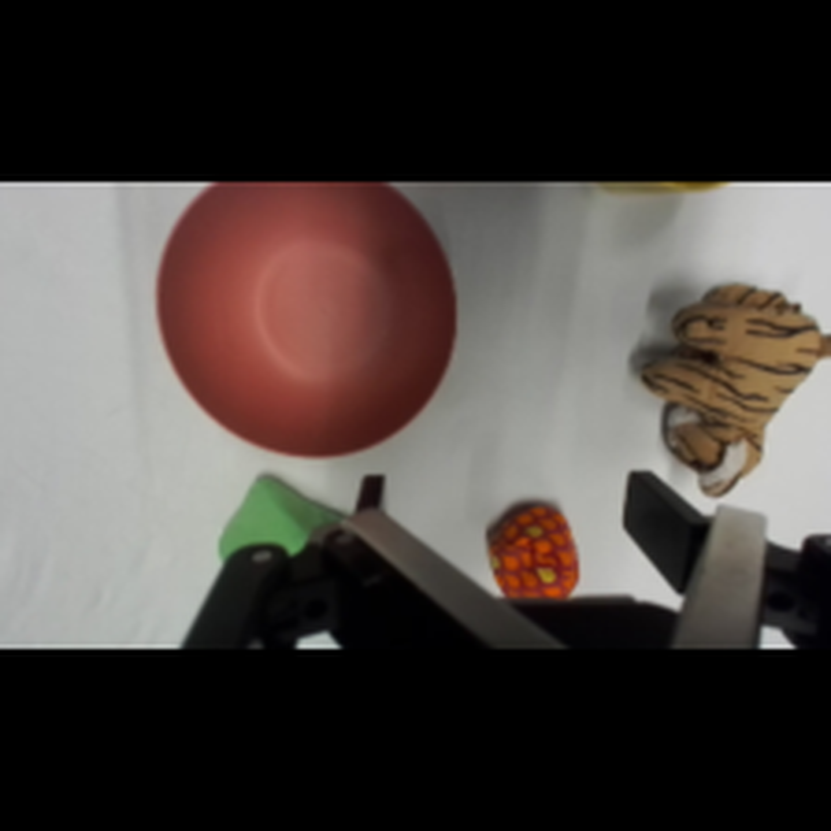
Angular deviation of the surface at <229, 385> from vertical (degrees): 28°
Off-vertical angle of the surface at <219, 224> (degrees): 22°
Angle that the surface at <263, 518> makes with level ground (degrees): 38°
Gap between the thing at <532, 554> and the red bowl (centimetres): 11.7 cm
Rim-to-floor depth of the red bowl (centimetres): 5.4 cm
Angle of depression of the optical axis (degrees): 74°
